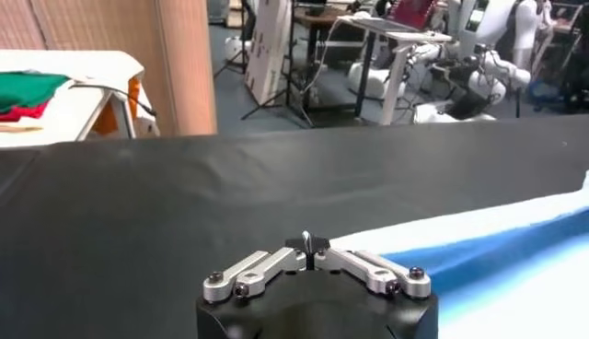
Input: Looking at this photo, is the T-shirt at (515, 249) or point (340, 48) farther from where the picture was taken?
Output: point (340, 48)
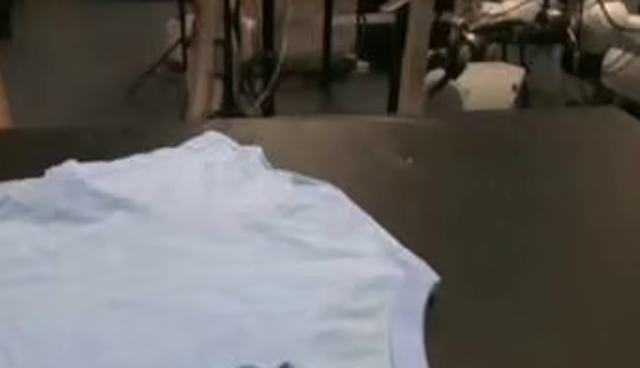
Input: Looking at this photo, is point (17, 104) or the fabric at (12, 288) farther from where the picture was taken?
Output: point (17, 104)
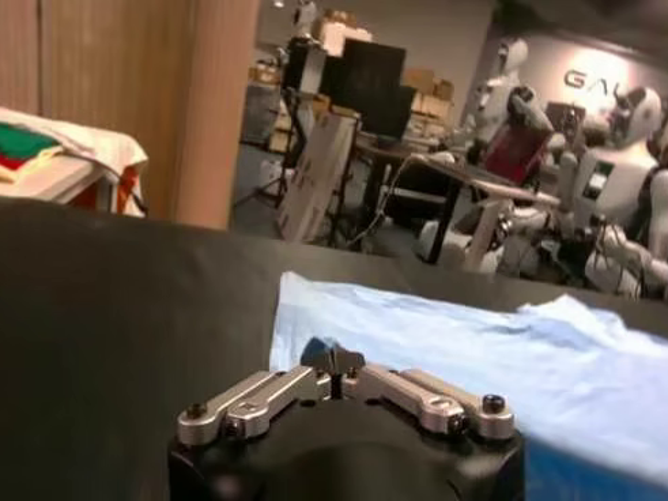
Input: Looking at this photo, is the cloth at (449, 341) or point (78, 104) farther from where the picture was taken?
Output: point (78, 104)
